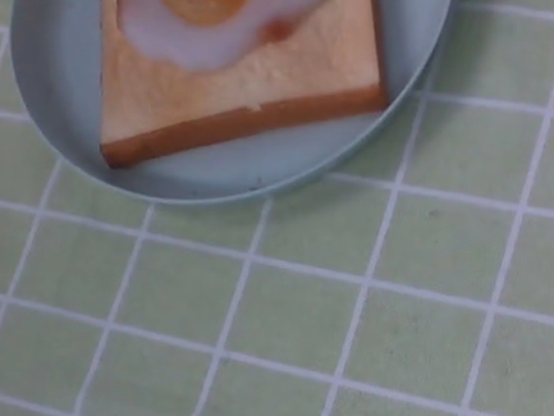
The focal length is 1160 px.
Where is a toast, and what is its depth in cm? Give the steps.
Location: (307, 80)
Edge pixels: (101, 29), (377, 6)
Size in the image = sqrt((377 - 101)^2 + (29 - 6)^2) = 277 px
True size ≈ 11.4 cm
Distance = focal length * true size / size in the image = 1160 * 11.4 / 277 = 47.7 cm
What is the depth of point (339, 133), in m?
0.449
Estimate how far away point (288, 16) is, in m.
0.450
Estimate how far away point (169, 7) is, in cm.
46.3
